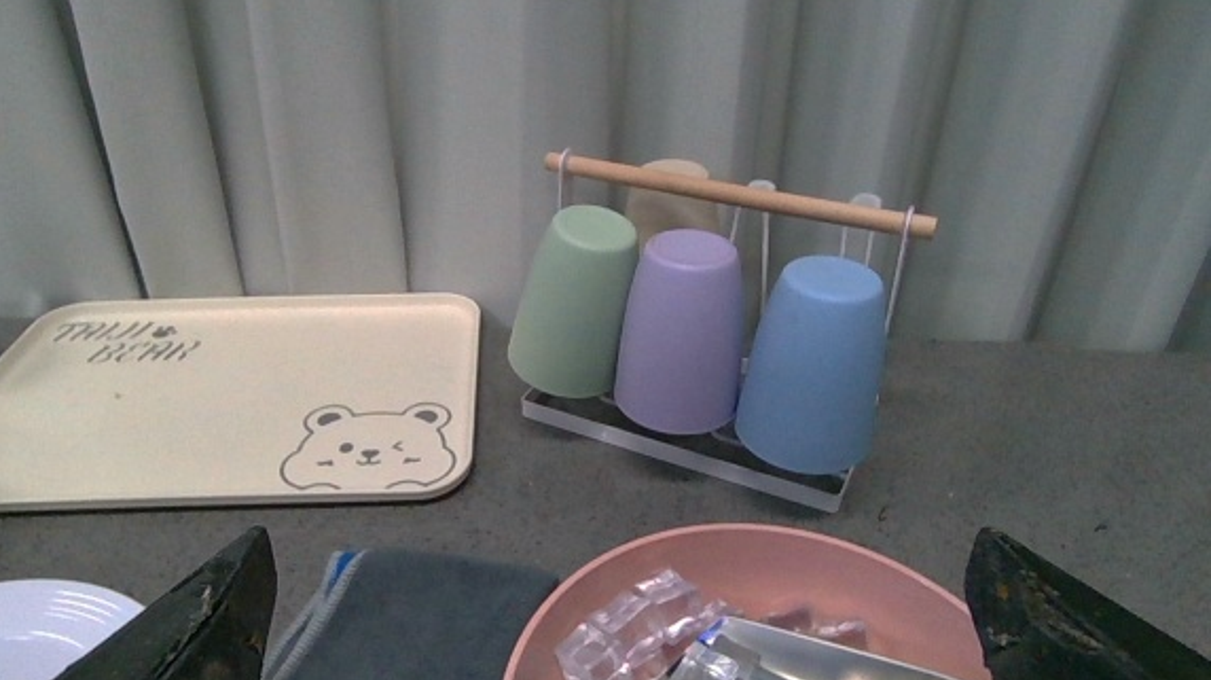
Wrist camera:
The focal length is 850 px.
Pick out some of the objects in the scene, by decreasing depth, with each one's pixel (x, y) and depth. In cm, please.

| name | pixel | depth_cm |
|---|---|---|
| cup drying rack | [718, 454] | 55.4 |
| green cup | [568, 320] | 52.2 |
| purple cup | [680, 350] | 48.6 |
| blue cup | [809, 392] | 45.7 |
| clear ice cube | [676, 602] | 35.5 |
| clear ice cube | [636, 625] | 34.8 |

